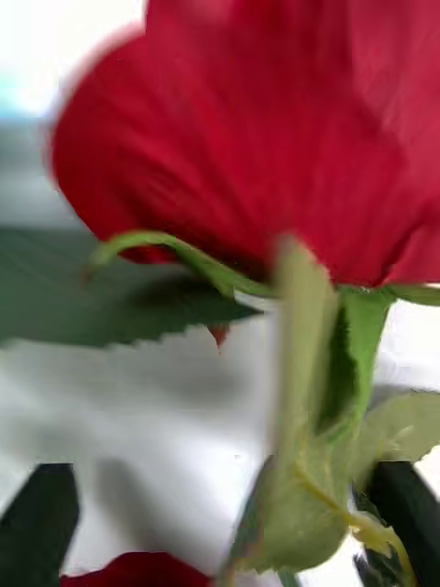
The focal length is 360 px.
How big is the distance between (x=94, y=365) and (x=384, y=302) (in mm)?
89

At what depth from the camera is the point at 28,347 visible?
0.122m

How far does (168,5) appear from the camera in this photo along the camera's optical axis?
92mm

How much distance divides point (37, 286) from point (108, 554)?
9.7cm

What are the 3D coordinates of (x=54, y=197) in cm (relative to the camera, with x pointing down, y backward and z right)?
(-3.0, -11.2, -5.0)

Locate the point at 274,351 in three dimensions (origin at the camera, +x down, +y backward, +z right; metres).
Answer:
(0.017, -0.105, 0.017)

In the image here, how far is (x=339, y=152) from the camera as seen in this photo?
87 mm

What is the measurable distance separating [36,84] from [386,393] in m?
0.135

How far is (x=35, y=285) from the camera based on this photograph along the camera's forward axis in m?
0.115

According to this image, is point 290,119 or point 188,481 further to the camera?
point 188,481

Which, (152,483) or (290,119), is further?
(152,483)

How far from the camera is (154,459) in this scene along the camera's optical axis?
4.63 inches

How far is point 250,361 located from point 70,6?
116mm

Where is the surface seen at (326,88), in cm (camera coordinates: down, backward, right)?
(-4.9, -8.5, 2.7)

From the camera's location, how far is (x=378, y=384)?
0.096 metres

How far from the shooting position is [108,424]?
4.70 inches

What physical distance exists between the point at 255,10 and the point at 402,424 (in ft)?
0.367

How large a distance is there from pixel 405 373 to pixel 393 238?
0.038m

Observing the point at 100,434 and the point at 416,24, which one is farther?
the point at 100,434

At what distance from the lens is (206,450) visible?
11.3 centimetres

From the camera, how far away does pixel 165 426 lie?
0.115m
